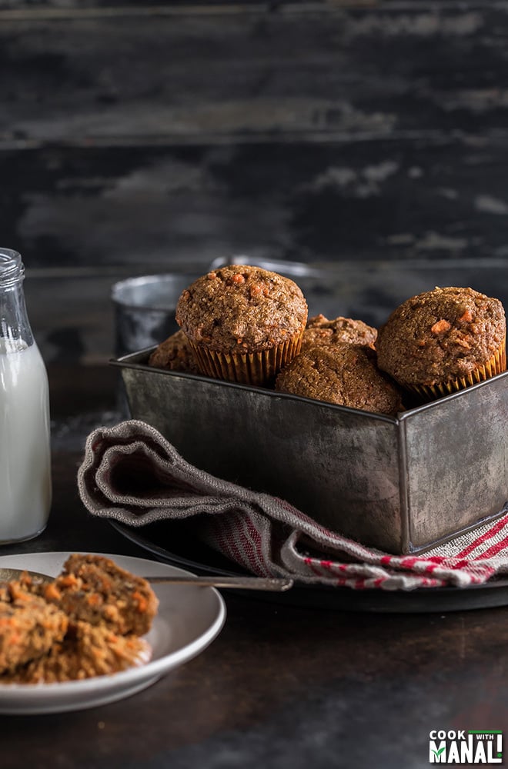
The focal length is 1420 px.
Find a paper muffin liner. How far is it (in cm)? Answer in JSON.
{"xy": [247, 362], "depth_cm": 77.4}
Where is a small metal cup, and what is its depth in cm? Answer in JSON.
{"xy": [146, 309], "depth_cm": 98.5}
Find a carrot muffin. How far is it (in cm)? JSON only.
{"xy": [242, 323], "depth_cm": 76.4}
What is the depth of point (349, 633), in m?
0.675
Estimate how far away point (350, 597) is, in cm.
68.4
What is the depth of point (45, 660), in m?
0.614
